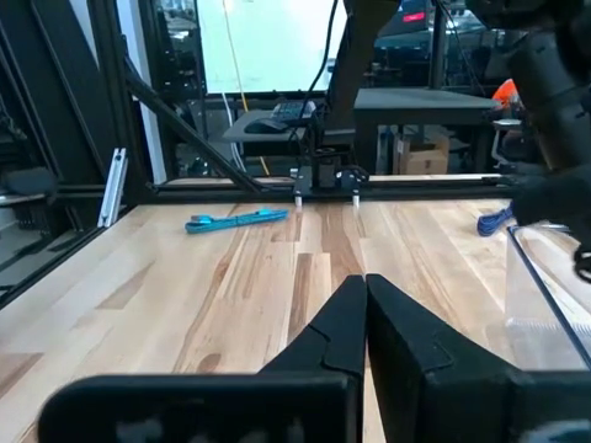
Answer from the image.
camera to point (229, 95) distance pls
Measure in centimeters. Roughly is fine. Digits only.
318
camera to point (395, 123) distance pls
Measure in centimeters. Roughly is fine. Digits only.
108
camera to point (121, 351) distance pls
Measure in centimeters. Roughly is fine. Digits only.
39
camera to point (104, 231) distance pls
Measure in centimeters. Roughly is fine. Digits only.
67
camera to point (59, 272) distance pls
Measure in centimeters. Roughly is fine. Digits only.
54
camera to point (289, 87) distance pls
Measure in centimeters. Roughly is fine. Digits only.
309
